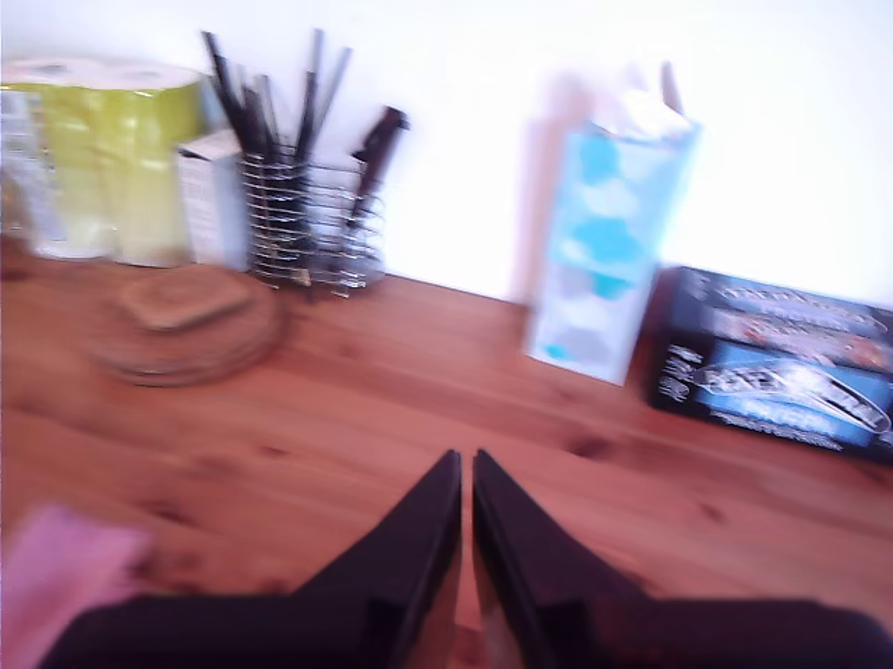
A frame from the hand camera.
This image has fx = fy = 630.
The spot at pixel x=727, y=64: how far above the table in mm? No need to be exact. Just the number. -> 289
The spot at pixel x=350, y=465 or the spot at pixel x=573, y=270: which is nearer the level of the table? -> spot at pixel x=350, y=465
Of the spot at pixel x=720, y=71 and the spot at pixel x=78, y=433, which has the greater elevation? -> spot at pixel x=720, y=71
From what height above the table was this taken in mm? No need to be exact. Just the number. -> 380
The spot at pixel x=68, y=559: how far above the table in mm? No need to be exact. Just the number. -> 24
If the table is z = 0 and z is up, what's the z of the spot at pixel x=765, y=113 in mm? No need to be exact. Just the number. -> 252
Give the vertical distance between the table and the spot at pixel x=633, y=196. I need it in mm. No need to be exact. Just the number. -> 197
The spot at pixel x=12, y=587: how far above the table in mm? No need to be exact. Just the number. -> 31
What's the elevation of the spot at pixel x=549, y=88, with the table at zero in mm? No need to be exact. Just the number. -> 248
